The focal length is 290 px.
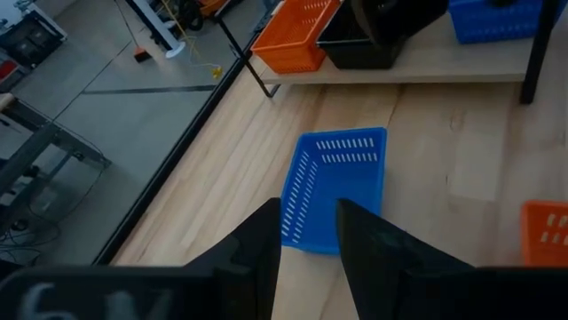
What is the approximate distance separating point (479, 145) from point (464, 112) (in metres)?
0.06

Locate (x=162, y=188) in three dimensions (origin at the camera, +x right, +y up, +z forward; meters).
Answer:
(-0.238, -0.049, 0.554)

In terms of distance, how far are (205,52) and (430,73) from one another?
3.08 metres

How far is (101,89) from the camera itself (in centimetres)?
381.3

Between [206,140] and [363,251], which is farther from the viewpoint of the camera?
[206,140]

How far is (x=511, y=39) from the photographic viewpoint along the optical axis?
1.124 feet

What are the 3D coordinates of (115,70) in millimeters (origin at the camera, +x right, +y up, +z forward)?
(-2415, 1302, 4043)

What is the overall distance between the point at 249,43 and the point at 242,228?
0.72m

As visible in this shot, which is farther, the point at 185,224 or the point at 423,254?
the point at 185,224

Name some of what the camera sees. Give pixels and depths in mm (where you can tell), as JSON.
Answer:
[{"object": "black basket", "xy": [366, 40]}, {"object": "loose blue basket", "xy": [335, 188], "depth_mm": 382}]

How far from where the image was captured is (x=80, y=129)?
130.55 inches

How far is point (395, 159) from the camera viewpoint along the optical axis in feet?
1.22

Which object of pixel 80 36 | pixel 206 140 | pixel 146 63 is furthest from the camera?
pixel 80 36

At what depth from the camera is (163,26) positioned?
129.25 inches

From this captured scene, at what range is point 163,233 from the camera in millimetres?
479

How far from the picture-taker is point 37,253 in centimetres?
220.8

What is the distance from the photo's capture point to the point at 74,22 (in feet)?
15.00

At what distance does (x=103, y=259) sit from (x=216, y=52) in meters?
2.79
